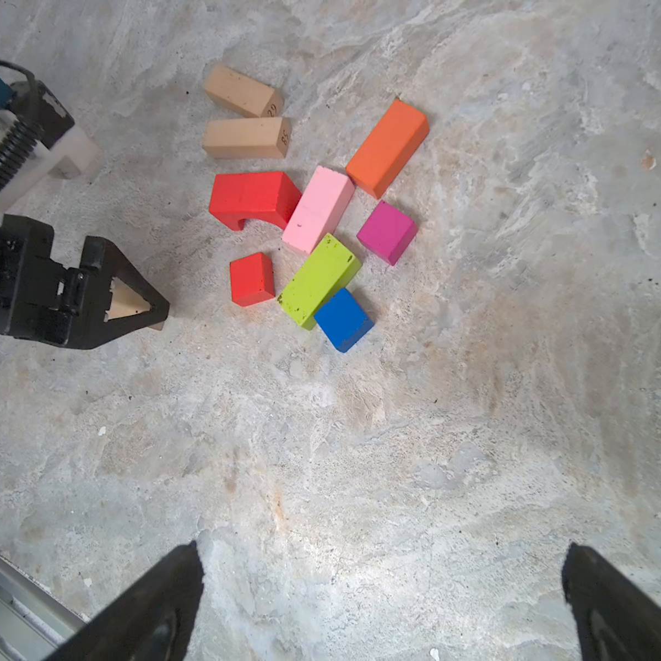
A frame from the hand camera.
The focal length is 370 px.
To avoid crossing, the arm entering from the image's left edge should take which object, the magenta cube @ (385, 235) or the red block @ (261, 196)?
the red block

If the red block @ (261, 196) were nudged slightly to the left from the camera's view, would the red block @ (261, 196) and the magenta cube @ (385, 235) end up further apart or closer together?
further apart

